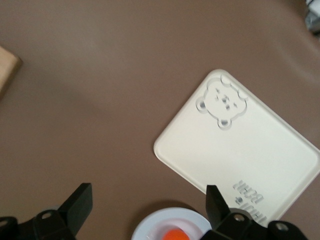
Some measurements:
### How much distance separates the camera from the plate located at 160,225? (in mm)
484

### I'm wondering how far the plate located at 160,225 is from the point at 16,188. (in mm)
374

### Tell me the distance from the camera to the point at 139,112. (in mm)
475

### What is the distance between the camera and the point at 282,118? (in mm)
484

